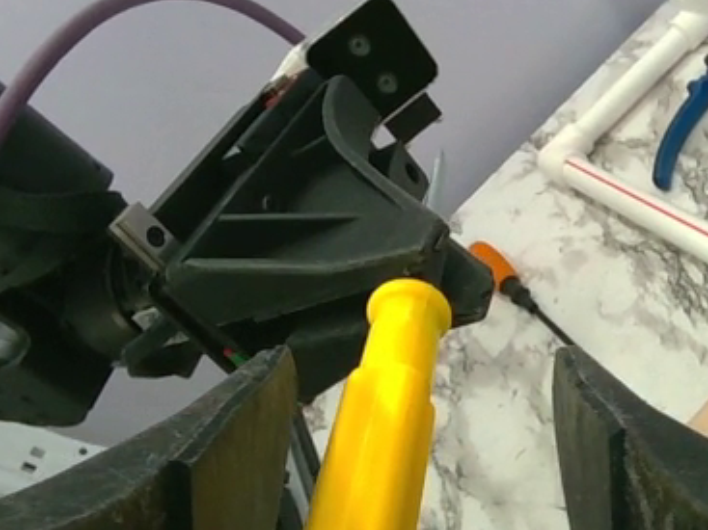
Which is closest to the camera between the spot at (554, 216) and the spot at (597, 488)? spot at (597, 488)
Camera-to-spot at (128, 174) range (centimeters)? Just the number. 72.7
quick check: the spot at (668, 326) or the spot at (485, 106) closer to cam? spot at (668, 326)
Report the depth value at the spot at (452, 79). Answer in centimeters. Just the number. 77.0
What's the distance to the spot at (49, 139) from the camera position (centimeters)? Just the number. 27.3
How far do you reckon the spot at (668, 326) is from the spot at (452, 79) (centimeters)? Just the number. 38.9
